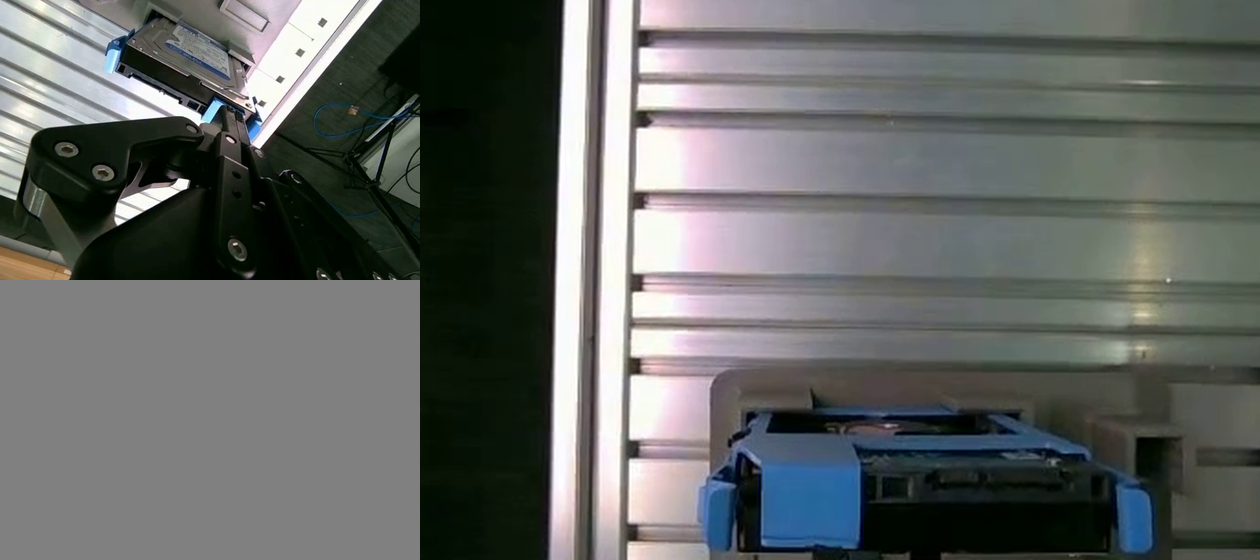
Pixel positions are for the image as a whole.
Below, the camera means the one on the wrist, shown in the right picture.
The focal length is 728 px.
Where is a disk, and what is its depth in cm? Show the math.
Pixel: (925, 478)
Edge pixels: (705, 481), (1145, 489)
Size in the image = √((1145 − 705)² + (489 − 481)²) = 440 px
Physical size ≈ 11.4 cm
Distance from the camera = focal length × physical size / size in the image = 728 × 11.4 / 440 = 18.9 cm
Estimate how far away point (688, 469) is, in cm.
34.7
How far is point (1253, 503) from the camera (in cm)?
34.7
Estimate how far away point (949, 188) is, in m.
0.352
